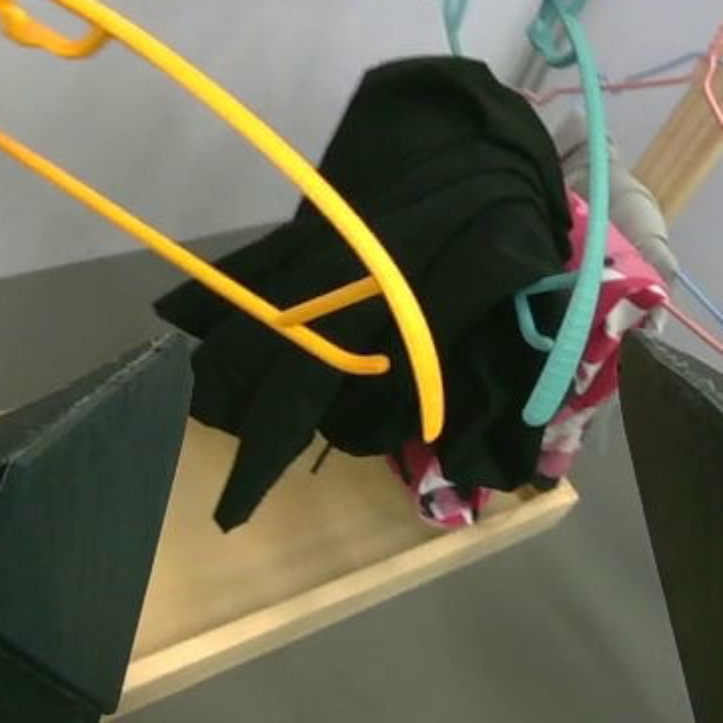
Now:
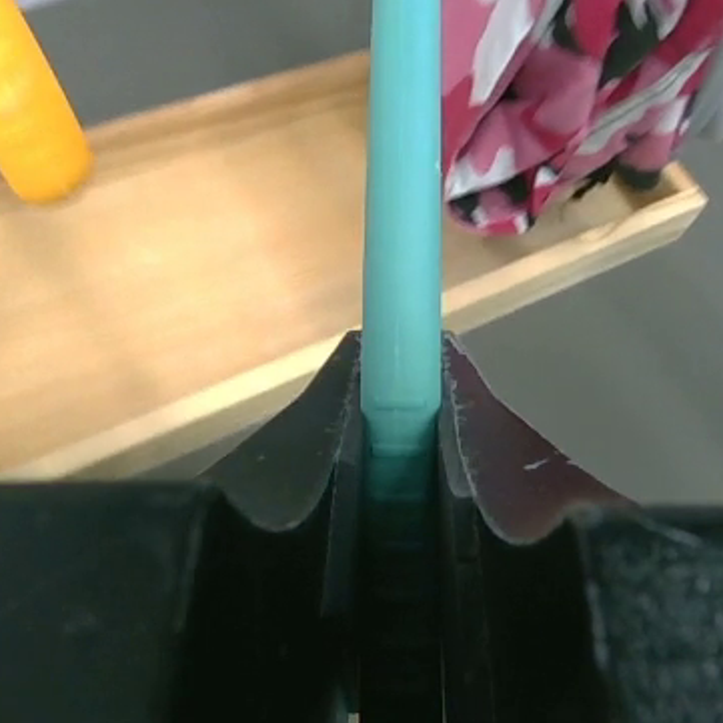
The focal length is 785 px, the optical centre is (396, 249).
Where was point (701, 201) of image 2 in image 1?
[574, 497]
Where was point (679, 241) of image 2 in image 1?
[558, 525]
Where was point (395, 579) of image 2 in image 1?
moved
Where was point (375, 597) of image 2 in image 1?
moved
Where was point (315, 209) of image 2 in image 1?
hidden
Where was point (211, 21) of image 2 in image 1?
hidden
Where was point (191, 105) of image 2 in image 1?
hidden
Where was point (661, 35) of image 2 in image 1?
[578, 394]
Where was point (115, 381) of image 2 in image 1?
hidden
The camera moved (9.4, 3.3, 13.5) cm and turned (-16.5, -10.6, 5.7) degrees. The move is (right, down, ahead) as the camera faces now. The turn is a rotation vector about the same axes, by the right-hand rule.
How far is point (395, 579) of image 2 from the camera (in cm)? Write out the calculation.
Same point in image 1: it moved, so can't triangulate
Depth by eye ≈ 9.3 cm
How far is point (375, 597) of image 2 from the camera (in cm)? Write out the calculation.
Same point in image 1: it moved, so can't triangulate
Depth by eye ≈ 9.3 cm
